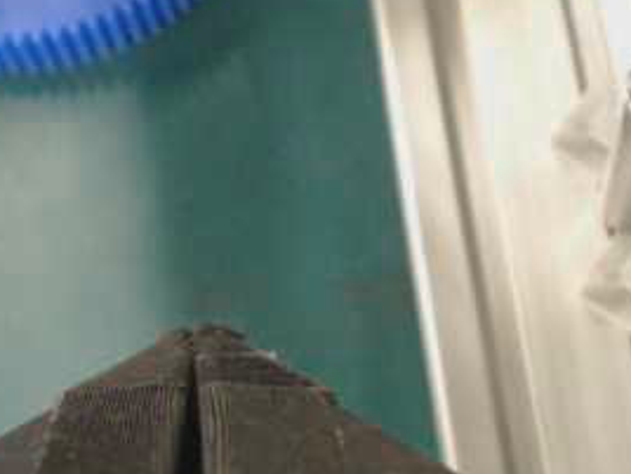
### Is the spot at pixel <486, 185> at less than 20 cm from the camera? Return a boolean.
false

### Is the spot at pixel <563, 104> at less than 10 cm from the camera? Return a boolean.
false

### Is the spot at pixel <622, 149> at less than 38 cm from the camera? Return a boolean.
true

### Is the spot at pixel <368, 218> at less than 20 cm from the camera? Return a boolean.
false

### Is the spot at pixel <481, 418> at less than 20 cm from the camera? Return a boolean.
false

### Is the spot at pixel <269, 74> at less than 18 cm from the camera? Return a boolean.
false

